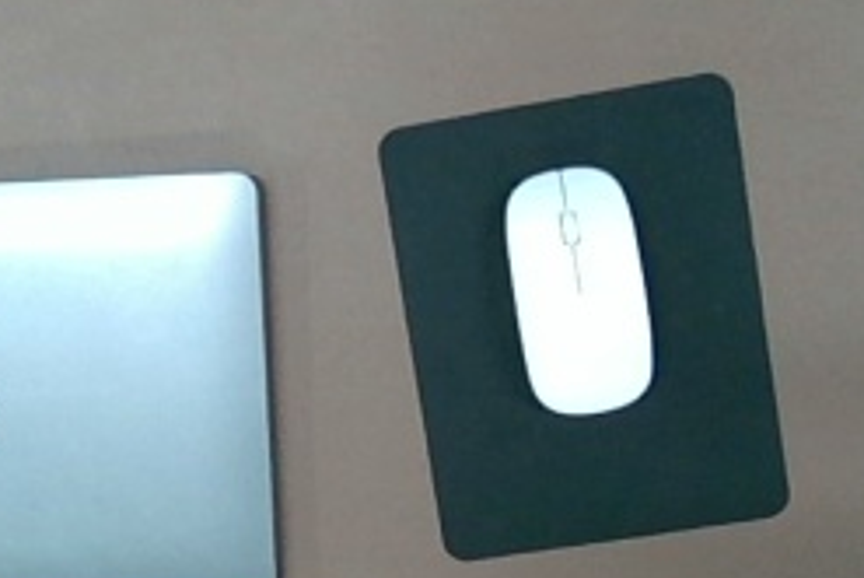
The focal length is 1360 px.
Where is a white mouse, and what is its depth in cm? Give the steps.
Position in the image: (571, 236)
Edges: (561, 168), (596, 411)
Apparent size = √((596 - 561)² + (411 - 168)²) = 246 px
Physical size ≈ 11.1 cm
Depth = focal length · physical size / apparent size = 1360 · 11.1 / 246 = 61.4 cm
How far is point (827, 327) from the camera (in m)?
0.629
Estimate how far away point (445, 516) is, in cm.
65.4
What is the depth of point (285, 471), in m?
0.658
